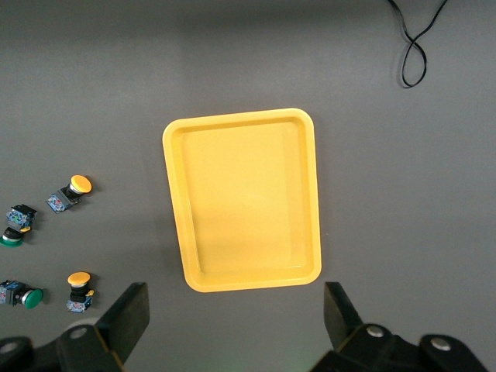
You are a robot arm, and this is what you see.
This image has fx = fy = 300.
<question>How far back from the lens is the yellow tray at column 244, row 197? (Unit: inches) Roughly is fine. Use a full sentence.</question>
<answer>Seen from the camera, the yellow tray at column 244, row 197 lies at a depth of 22 in.</answer>
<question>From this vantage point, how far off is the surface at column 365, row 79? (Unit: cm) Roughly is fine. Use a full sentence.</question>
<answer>The surface at column 365, row 79 is at a depth of 52 cm.</answer>
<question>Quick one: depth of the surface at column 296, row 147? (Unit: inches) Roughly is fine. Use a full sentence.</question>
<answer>The surface at column 296, row 147 appears at a camera distance of 22 in.</answer>
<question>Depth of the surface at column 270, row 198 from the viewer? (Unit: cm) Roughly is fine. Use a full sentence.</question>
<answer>The camera sees the surface at column 270, row 198 at a depth of 57 cm.</answer>
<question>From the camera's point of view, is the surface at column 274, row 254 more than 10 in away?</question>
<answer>yep</answer>
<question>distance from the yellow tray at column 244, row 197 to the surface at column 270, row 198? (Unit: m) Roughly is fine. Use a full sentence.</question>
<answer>In the real scene, the yellow tray at column 244, row 197 and the surface at column 270, row 198 are separated by 0.05 m, point to point.</answer>
